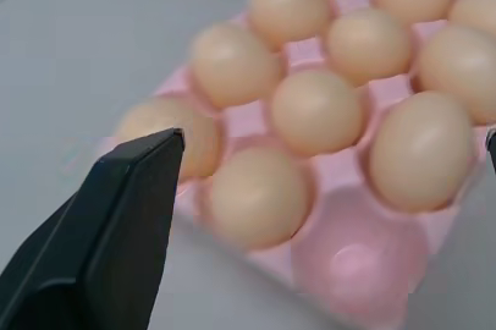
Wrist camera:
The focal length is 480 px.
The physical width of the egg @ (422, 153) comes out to 3.7 centimeters.
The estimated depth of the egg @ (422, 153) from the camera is 17.2 centimeters.
